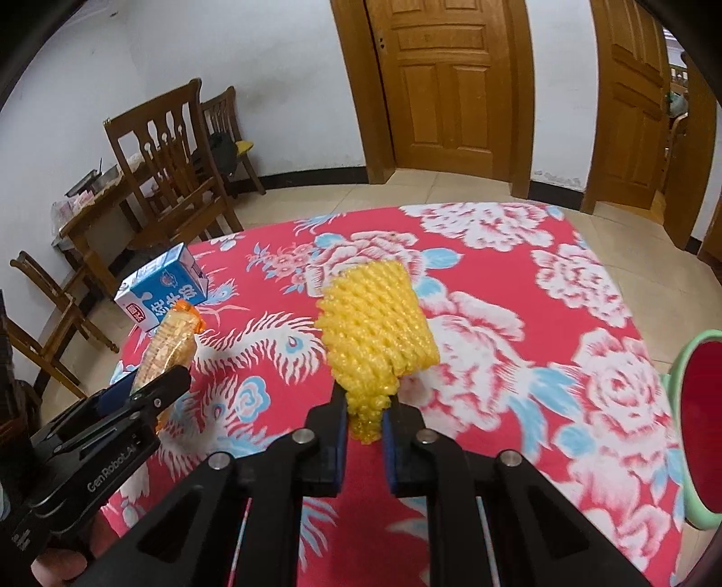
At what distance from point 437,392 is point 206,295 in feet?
0.869

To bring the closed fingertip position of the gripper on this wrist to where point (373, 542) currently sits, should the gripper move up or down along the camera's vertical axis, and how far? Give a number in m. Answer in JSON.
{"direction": "down", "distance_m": 0.092}

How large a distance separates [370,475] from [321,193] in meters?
1.806

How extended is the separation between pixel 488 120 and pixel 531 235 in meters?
1.509

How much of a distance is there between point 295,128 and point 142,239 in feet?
3.861

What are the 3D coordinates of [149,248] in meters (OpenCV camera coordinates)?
(-0.853, -0.260, 0.850)

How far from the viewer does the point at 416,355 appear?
114 mm

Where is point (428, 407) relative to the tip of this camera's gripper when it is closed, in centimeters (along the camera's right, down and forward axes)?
(4.1, 2.3, 3.6)

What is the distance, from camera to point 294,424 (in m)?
0.174

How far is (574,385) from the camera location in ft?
0.485

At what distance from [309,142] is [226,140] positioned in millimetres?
567

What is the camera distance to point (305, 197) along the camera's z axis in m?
1.710

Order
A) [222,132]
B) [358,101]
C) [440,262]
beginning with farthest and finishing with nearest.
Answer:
[222,132] > [358,101] > [440,262]

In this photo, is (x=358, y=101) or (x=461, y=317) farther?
(x=358, y=101)

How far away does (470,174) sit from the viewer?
1.538 meters

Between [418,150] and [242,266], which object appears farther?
[418,150]

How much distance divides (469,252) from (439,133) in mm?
1632

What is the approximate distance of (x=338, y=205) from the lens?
1.536 meters

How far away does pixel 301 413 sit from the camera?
0.587 ft

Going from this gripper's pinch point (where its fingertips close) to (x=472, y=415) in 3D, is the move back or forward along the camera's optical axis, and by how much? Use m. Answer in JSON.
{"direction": "forward", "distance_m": 0.026}

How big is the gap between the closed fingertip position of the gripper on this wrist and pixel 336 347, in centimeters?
2.9

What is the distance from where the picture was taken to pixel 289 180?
183.2 centimetres

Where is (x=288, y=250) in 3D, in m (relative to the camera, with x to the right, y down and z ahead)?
(-0.086, -0.074, 0.311)

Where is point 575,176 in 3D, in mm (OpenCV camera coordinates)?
(1174, -753, 1050)

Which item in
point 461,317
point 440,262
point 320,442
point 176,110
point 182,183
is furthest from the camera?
point 182,183

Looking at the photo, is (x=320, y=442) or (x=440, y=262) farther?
(x=440, y=262)

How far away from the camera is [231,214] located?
1.058 metres
